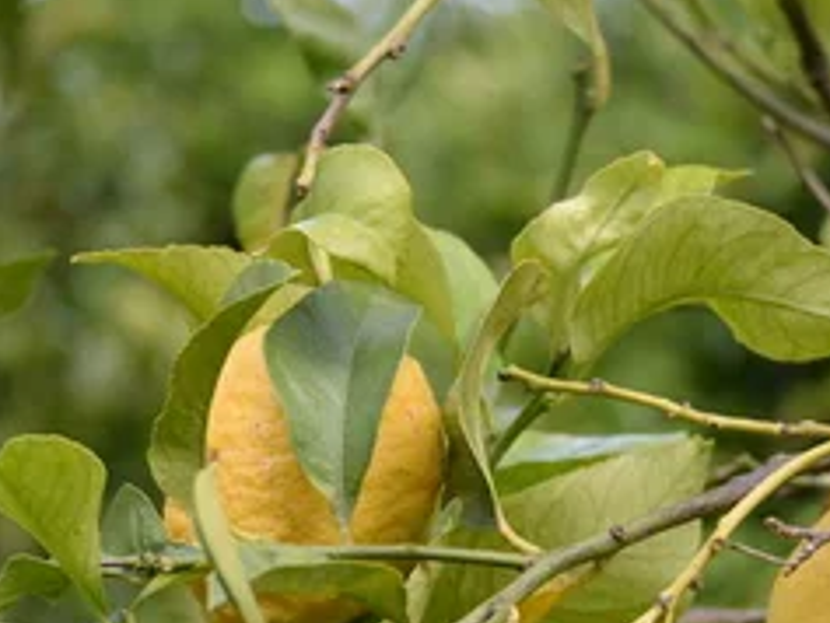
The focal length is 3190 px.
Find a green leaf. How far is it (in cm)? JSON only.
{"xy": [733, 285], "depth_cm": 73.3}
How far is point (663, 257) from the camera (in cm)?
72.8
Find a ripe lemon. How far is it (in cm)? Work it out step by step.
Position in the image: (299, 498)
Opposite edges: (215, 621), (429, 386)
Span in pixels = sqrt((429 - 215)^2 + (621 - 386)^2) = 318 px
True span: about 7.4 cm
Depth = focal length * true span / span in pixels = 3190 * 7.4 / 318 = 74.2 cm
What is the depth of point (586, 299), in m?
0.743
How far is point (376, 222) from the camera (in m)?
0.761
